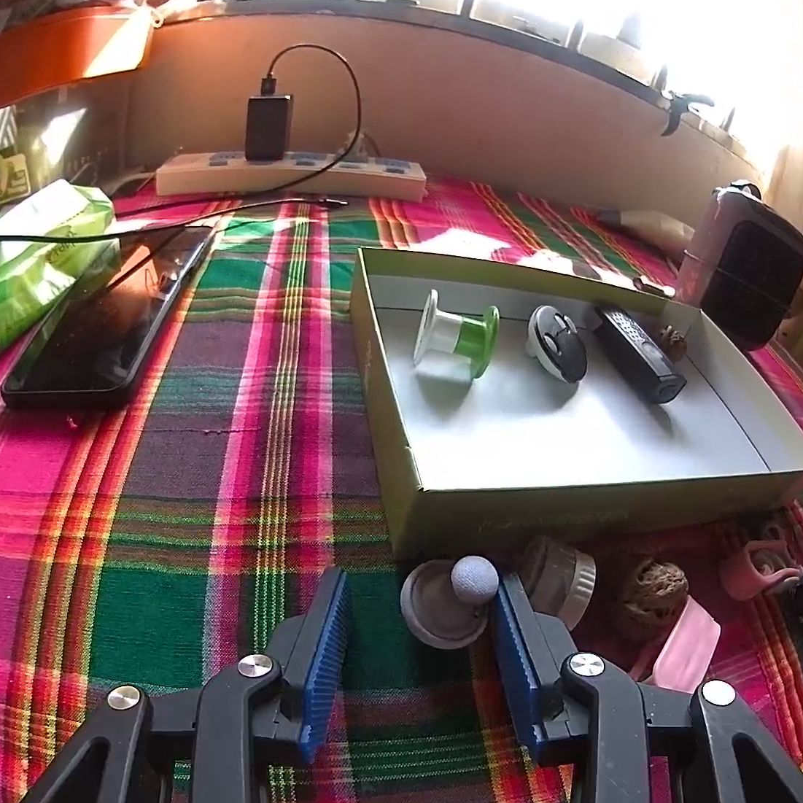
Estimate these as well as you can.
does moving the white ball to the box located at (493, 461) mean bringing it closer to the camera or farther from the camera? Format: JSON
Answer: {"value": "farther"}
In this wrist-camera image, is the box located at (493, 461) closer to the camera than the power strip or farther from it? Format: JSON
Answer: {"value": "closer"}
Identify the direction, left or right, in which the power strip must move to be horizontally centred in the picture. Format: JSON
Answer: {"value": "right"}
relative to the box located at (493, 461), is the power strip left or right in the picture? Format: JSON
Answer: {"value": "left"}
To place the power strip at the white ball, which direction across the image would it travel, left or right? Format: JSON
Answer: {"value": "right"}
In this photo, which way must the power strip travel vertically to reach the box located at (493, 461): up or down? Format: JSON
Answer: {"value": "down"}
